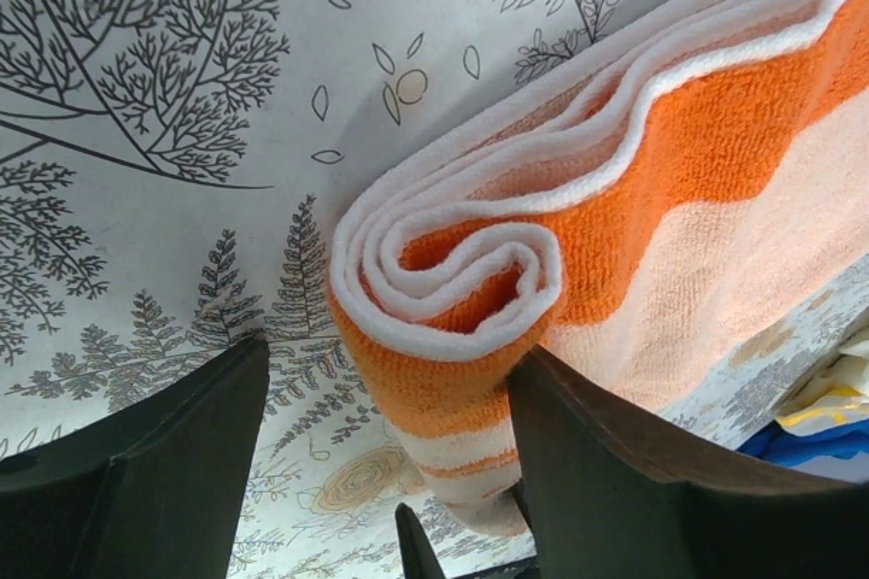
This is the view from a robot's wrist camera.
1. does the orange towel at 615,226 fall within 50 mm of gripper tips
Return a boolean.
false
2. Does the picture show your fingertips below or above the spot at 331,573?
above
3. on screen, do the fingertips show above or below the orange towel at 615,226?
below
